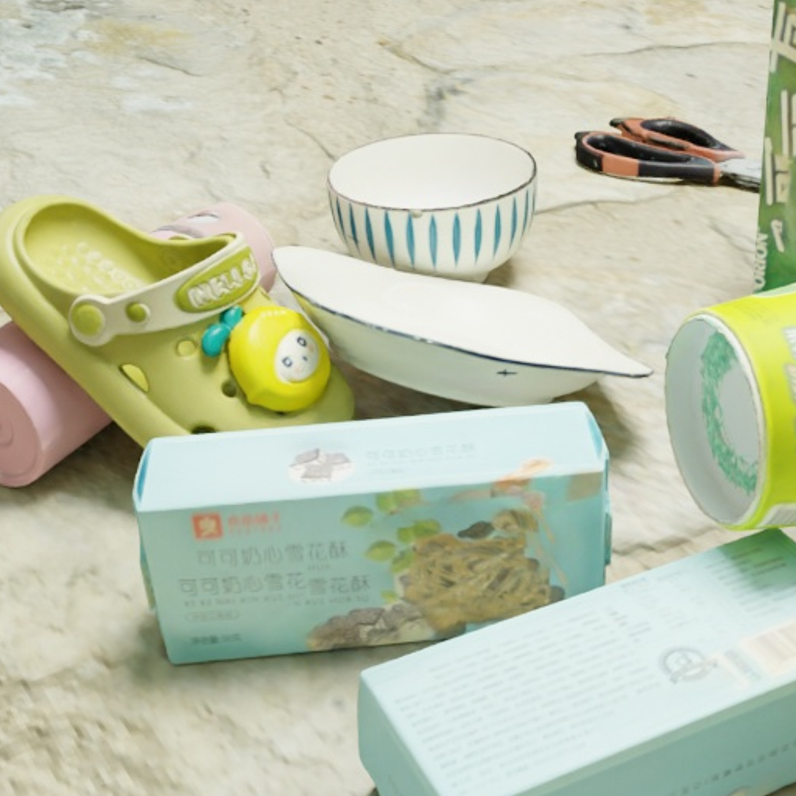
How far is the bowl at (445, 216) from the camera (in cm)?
79.8
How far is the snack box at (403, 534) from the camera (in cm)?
54.9
